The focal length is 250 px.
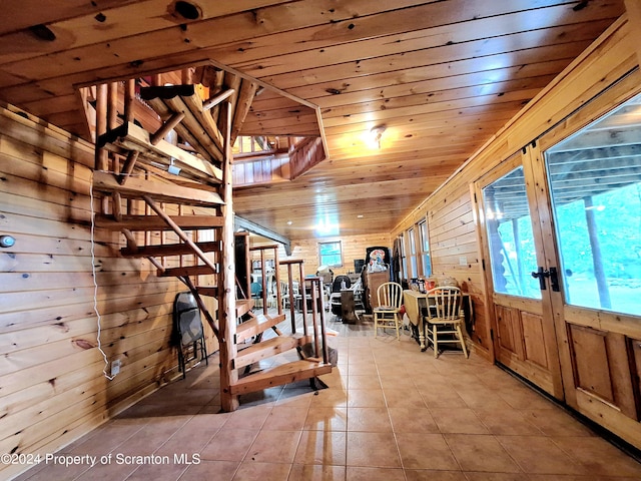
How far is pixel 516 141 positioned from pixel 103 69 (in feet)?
9.70

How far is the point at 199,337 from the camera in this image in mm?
3014

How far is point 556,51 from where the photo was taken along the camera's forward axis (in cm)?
147

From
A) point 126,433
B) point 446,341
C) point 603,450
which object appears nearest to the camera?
point 603,450

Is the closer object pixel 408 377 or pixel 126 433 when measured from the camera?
pixel 126 433

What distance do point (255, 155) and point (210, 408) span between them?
2934 mm

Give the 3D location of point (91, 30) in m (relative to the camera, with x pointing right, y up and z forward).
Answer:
(-1.06, 0.97, 1.17)

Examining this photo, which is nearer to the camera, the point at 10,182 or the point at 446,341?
the point at 10,182

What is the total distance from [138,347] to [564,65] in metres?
3.92

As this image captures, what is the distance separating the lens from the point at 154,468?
1.46 m

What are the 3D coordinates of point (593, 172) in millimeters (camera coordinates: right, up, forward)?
(1675, 415, 1558)

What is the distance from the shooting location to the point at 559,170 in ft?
5.83

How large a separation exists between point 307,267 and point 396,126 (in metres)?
7.36

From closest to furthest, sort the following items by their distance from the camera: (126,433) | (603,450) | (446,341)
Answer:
(603,450)
(126,433)
(446,341)

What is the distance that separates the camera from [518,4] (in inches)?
46.3

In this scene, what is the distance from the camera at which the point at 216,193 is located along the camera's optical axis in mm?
2172

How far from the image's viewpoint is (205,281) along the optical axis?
3590 millimetres

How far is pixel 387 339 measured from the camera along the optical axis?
3.81 m

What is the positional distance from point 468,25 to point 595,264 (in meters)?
1.58

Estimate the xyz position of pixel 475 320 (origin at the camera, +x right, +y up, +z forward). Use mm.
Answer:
(1893, -974, 3105)

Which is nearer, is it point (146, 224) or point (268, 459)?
point (268, 459)

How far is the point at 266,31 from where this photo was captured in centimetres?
125

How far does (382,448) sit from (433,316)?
2118 mm
